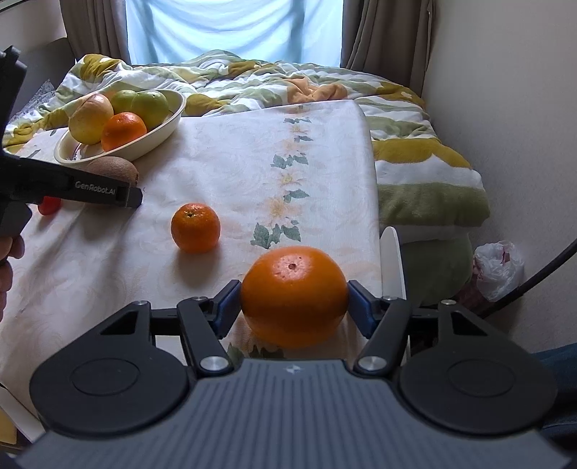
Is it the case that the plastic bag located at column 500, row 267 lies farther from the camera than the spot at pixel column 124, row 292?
Yes
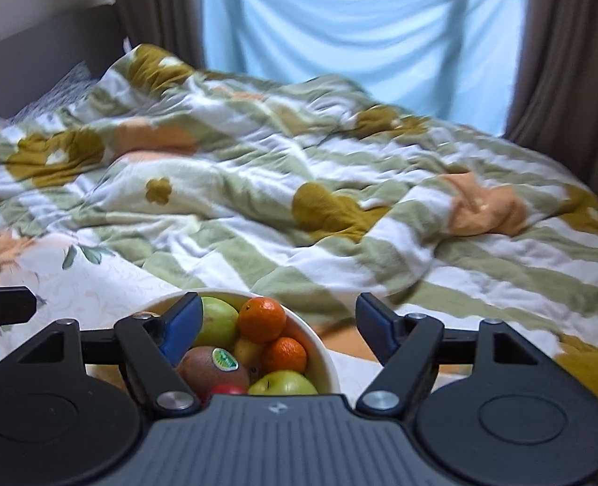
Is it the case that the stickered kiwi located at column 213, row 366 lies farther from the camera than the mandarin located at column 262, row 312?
No
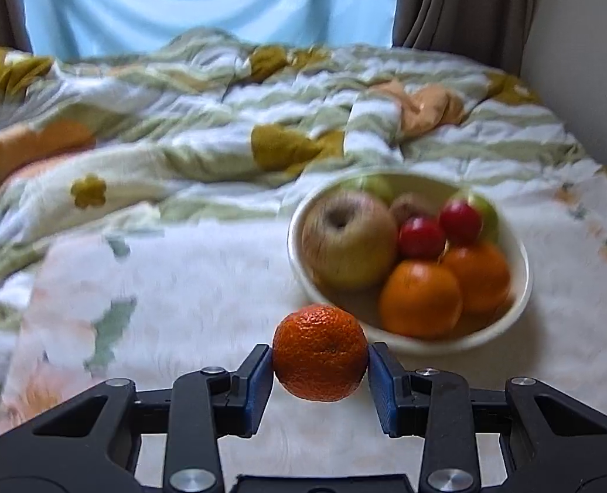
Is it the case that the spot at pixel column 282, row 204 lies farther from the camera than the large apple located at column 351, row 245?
Yes
